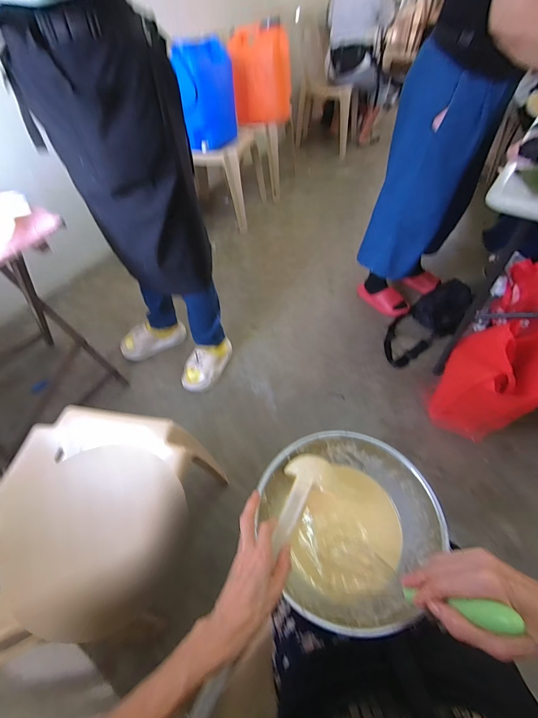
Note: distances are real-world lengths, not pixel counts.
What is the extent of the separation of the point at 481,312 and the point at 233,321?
114.6cm

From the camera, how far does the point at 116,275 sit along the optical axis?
1955mm

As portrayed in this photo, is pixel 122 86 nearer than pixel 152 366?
Yes

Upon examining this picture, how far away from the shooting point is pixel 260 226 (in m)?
2.149

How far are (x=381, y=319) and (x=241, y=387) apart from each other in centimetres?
73.0

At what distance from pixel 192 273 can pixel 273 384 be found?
54.8 centimetres

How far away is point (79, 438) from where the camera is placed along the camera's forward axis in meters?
0.744

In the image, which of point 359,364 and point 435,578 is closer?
point 435,578

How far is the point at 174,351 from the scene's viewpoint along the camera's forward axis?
149.5 centimetres

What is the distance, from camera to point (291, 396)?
1.270 metres

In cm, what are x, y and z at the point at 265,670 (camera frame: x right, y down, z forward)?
(-0.5, 47.8, 49.0)

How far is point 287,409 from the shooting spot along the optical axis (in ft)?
4.048

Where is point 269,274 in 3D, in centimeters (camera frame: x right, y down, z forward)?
(0.5, -47.4, 179.1)

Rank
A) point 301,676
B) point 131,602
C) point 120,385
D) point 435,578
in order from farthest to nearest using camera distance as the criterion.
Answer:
1. point 120,385
2. point 131,602
3. point 301,676
4. point 435,578

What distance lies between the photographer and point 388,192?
117.0cm

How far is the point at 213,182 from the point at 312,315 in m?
1.540

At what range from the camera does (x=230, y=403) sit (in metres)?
1.228

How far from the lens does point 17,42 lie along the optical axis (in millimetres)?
572

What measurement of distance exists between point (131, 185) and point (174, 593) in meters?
1.048

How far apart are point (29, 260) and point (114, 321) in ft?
1.734

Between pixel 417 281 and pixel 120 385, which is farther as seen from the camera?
pixel 417 281

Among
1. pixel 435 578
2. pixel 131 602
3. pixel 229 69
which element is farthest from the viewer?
pixel 229 69

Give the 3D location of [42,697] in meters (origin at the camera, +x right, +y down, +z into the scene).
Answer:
(-0.443, 0.664, 0.625)
